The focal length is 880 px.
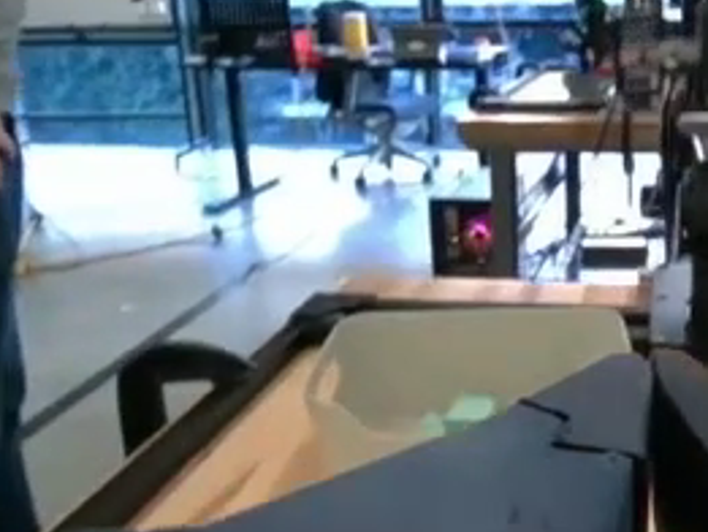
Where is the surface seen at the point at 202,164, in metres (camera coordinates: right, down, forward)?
(-0.816, -0.578, 5.272)

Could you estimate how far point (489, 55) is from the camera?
4128 mm

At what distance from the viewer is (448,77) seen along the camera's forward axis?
179.93 inches

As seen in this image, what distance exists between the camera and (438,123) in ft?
15.488

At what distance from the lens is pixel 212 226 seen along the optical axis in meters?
4.555

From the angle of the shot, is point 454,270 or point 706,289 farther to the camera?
point 454,270

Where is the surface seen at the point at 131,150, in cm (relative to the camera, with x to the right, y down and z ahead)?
(-123.8, -67.3, 549.3)

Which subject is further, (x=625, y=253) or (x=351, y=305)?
(x=625, y=253)

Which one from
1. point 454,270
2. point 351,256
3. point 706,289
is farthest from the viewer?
point 351,256

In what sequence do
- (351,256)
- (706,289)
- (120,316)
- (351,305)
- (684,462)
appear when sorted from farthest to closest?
(351,256)
(120,316)
(351,305)
(706,289)
(684,462)

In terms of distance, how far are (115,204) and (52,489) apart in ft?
9.037

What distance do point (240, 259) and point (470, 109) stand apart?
2.127m

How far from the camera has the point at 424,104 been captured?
184.49 inches

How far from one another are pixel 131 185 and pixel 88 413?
8.783 ft

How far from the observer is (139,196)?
5.003 meters

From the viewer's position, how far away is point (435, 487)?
6.6cm

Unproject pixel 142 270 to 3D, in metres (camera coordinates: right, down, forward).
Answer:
(-0.859, 0.013, 4.026)

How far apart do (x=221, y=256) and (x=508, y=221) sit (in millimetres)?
2188

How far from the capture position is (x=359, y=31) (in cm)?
438.0

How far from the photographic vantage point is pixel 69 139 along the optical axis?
5.608 m

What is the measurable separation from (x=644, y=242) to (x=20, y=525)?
2.175 m

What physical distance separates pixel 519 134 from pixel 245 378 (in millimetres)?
1423

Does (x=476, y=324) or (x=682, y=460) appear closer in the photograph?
(x=682, y=460)
